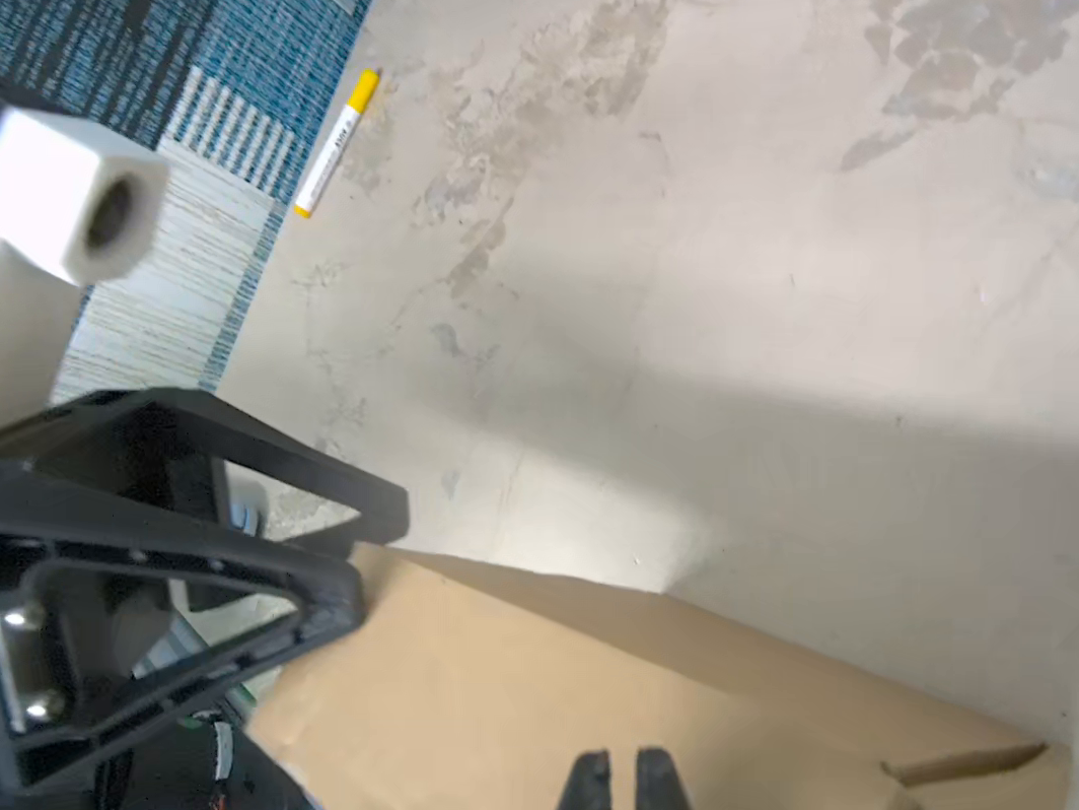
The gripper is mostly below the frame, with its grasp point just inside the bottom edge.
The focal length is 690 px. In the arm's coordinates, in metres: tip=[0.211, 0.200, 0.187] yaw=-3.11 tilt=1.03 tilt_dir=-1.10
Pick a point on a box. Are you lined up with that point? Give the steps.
Box: at (877, 806)
Where the gripper would land if lowered straight down: (695, 793)
Offset right in the image ~ 0.029 m
Offset up in the image ~ -0.001 m
Image right, in the arm's axes = (cos(yaw), sin(yaw)) = (cos(-3.11), sin(-3.11)) = (-1.000, -0.032)
Image up, in the arm's axes = (-sin(yaw), cos(yaw)) = (0.032, -1.000)
Move = offset right * image right + offset up * image up = 0.029 * (-1.000, -0.032) + (-0.001) * (0.032, -1.000) = (-0.029, 0.000) m
Target = tip + move = (0.211, 0.200) + (-0.029, 0.000) = (0.182, 0.200) m
Distance to move = sqrt((-0.029)**2 + 0.000**2) = 0.029 m
Lined up (within 0.02 m)? 0.029 >= 0.02, so no
